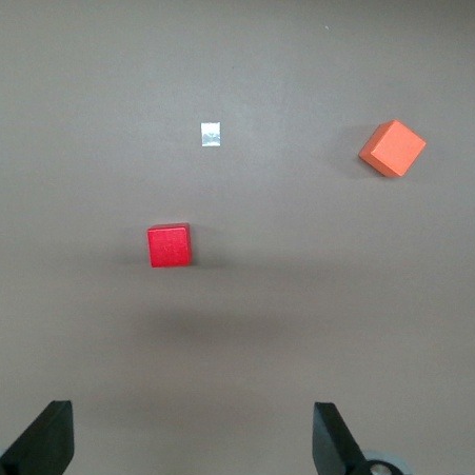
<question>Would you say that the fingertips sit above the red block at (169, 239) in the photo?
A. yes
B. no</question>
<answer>B</answer>
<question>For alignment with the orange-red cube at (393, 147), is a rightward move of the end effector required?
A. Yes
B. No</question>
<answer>A</answer>
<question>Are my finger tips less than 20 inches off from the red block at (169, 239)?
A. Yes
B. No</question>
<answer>A</answer>
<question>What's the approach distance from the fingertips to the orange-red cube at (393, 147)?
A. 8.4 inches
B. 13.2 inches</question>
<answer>B</answer>
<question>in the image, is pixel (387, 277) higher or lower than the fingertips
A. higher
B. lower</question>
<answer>A</answer>
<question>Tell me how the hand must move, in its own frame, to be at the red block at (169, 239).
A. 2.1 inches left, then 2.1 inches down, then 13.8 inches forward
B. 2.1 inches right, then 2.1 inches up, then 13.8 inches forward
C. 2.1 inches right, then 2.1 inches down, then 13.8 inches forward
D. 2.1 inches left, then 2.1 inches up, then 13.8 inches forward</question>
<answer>D</answer>
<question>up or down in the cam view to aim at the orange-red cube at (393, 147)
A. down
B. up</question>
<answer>B</answer>
